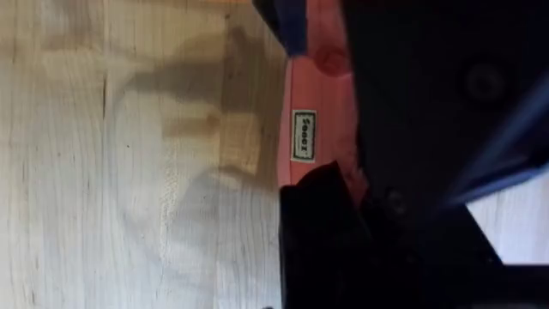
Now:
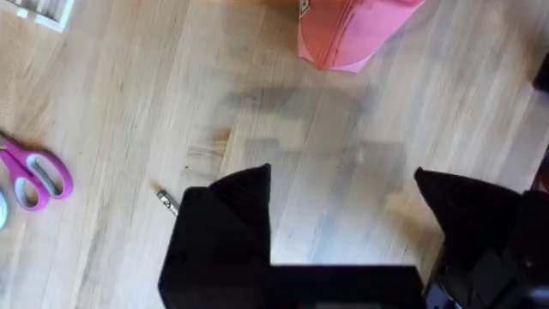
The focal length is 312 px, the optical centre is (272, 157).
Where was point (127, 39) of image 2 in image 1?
[20, 226]
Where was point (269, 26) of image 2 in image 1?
[231, 159]
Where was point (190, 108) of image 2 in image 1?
[145, 298]
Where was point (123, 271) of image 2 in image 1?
out of view
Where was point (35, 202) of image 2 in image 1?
out of view
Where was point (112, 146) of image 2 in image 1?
out of view
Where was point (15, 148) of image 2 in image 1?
out of view
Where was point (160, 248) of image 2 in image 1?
out of view
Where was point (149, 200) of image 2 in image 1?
out of view
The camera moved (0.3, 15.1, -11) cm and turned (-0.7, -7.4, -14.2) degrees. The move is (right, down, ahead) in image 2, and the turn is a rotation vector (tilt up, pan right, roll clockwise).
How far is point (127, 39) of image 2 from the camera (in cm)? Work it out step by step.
Same point in image 1: (20, 226)
Lens distortion: small
Corrected for the turn = (20, 226) rotated by (0.7, 7.4, 14.2) degrees = (73, 163)
Shift in y = 163 − 39 = 124 px
Pixels from centre = 163 − 157 = 6 px
Depth = (focal length × move down − pixels from centre × move ahead) ÷ shift = (312 × 15.1 − 6 × (-11)) ÷ 124 = (4711.2 − (-66)) ÷ 124 = 4777.2 ÷ 124 = 38.5 cm
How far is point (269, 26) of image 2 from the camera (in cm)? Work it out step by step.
Same point in image 1: (231, 159)
Lens distortion: small
Corrected for the turn = (231, 159) rotated by (0.7, 7.4, 14.2) degrees = (272, 150)
Shift in y = 150 − 26 = 124 px
Pixels from centre = 150 − 157 = -7 px
Depth = (focal length × move down − pixels from centre × move ahead) ÷ shift = (312 × 15.1 − (-7) × (-11)) ÷ 124 = (4711.2 − 77) ÷ 124 = 4634.2 ÷ 124 = 37.4 cm
